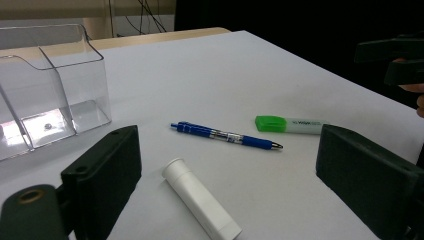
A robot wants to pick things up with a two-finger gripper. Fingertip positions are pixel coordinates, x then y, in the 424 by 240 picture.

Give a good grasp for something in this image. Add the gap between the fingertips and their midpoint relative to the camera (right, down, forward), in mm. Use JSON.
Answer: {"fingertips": [[217, 150], [222, 125]], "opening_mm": 49, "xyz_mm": [12, 23, 282]}

